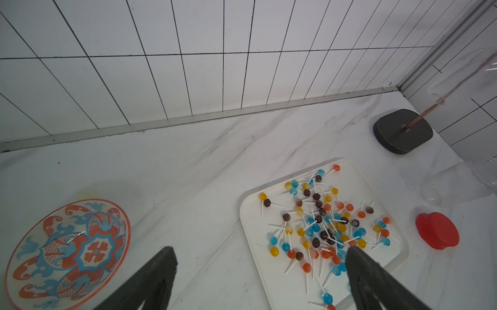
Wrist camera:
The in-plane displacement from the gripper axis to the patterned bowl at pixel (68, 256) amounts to 25.8cm left and 13.4cm down.
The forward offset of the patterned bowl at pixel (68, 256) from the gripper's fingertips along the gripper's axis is 9.2cm.
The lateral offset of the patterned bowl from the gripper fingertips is 25.8cm left.
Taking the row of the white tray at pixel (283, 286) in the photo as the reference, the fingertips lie above it.
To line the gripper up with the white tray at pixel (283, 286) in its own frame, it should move 4.2cm right and 21.6cm down.
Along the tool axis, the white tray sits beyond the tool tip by 9.9cm.
